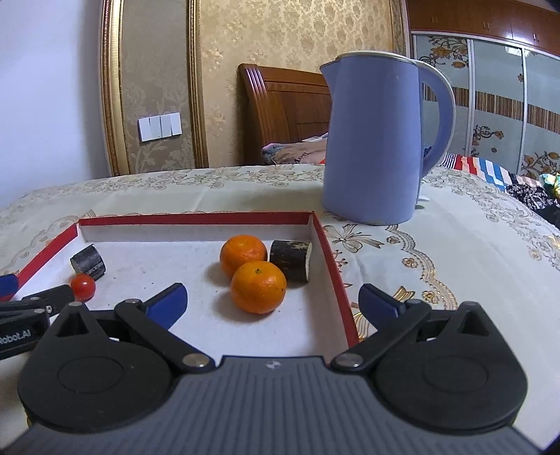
* **the patterned tablecloth @ (438, 245) distance from viewpoint (cm):** 27
* **foreground pick, the red-rimmed white tray @ (329, 252) vs the blue kettle @ (375, 140):** red-rimmed white tray
* **direct distance the red-rimmed white tray @ (329, 252)–the blue kettle @ (375, 140) (cm):** 17
* **sensor-to-point at (417, 109) distance (cm):** 29
* **distance from camera to the point at (165, 271) (cm):** 24
